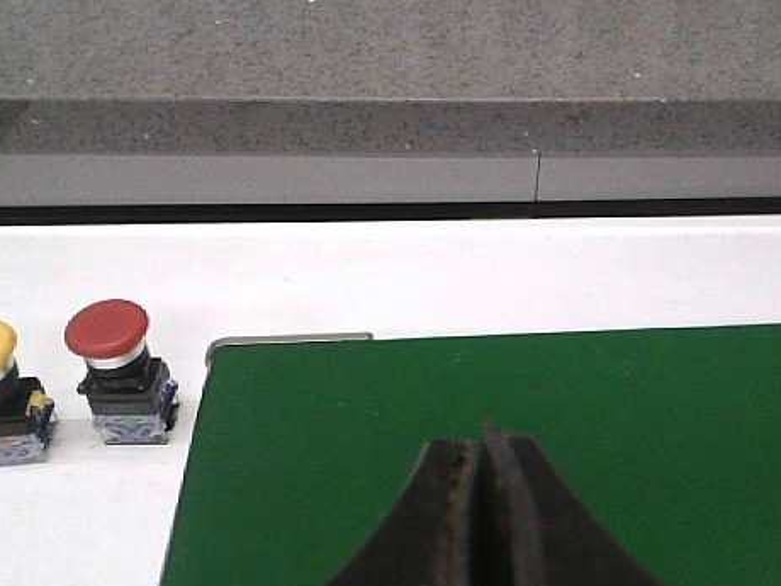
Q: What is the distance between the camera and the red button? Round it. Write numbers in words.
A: Sixteen inches
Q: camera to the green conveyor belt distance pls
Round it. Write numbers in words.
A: Fourteen inches
